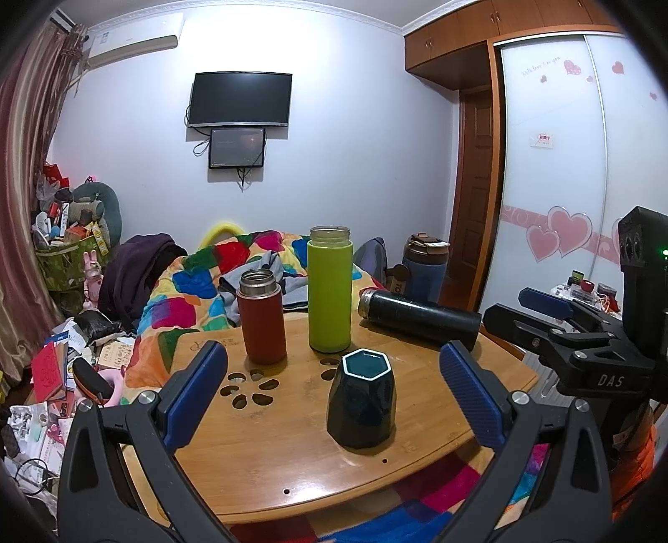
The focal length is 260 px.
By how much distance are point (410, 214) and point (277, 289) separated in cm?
227.2

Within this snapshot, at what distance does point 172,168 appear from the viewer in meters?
1.50

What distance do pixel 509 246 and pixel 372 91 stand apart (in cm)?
167.9

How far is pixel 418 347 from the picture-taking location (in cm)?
38.8

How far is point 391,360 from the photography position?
0.36 meters

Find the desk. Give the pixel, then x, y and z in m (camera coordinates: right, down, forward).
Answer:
(292, 460), at (-0.041, 0.186, 0.199)

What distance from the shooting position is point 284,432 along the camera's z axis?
233 mm

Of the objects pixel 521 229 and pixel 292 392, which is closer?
pixel 292 392

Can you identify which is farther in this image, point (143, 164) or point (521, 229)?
point (143, 164)

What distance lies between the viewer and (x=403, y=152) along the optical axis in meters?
2.14

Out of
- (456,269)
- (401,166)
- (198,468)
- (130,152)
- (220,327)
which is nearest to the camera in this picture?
(198,468)

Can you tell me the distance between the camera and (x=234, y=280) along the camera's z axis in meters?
0.78

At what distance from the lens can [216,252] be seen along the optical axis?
0.89m

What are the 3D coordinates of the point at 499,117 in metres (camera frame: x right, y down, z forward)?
(1.028, -0.945, 1.139)

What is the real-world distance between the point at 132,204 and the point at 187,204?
0.47 meters

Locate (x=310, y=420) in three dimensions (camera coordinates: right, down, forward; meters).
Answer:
(-0.027, 0.168, 0.251)

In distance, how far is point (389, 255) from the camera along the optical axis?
242.9 centimetres

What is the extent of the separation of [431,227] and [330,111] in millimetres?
1530
